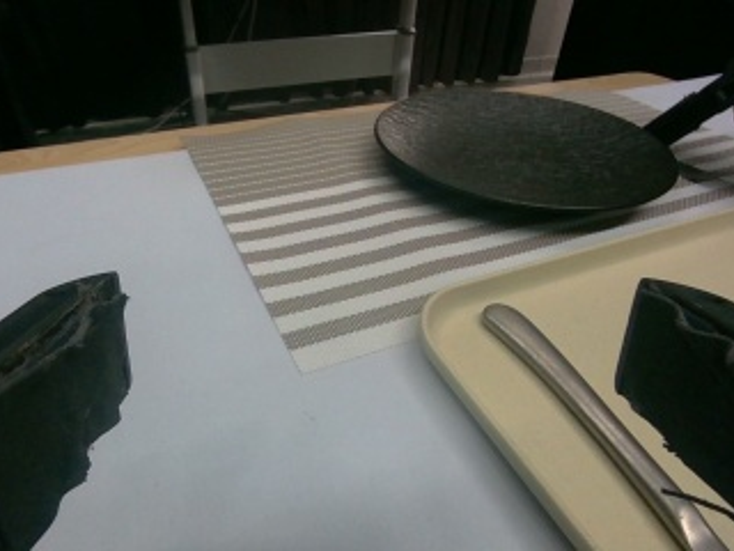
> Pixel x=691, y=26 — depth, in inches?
about 45 in
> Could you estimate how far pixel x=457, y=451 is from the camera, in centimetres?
about 19 cm
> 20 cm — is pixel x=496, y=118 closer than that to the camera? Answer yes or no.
no
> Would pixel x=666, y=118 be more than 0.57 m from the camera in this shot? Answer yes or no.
no
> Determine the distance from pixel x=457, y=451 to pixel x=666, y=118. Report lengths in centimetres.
about 33 cm
